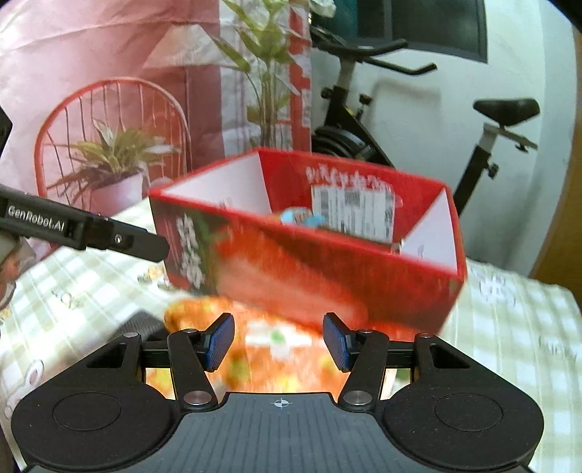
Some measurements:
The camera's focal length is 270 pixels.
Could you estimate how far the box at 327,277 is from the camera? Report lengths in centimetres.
Around 19.9 cm.
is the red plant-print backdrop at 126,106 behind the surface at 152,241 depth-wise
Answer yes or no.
Yes.
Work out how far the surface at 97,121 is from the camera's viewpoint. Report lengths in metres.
Around 0.447 m.
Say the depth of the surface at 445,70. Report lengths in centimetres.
The surface at 445,70 sits about 78.2 cm away.
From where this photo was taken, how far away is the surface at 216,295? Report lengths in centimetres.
That's 28.8 cm.
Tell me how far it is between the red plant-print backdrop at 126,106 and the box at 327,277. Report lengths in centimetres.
About 59.5 cm.
